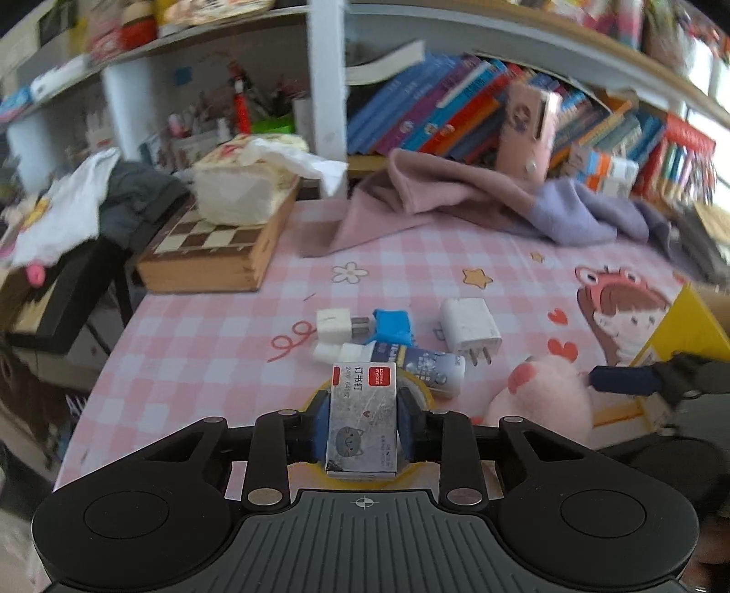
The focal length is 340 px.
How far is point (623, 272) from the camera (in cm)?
39.0
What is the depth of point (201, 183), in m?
0.309
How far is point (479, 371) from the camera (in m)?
0.278
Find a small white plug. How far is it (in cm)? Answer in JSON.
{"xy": [336, 324], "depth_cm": 28.1}
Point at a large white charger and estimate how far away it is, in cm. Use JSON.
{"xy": [470, 329], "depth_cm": 27.6}
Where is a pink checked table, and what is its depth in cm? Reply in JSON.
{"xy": [205, 347], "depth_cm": 29.3}
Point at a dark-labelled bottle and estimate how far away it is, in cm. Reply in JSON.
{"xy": [415, 363], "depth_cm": 24.5}
